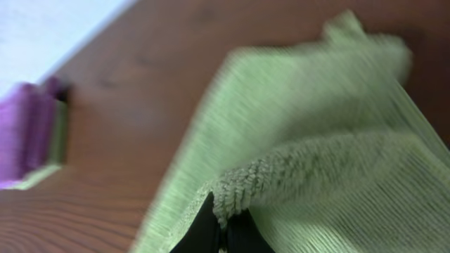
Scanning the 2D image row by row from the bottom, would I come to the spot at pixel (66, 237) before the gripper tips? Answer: yes
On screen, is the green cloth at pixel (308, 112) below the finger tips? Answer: no
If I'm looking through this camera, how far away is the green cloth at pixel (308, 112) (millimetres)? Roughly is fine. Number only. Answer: 144
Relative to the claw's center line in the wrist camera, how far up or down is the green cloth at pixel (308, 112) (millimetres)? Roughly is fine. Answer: 19 up
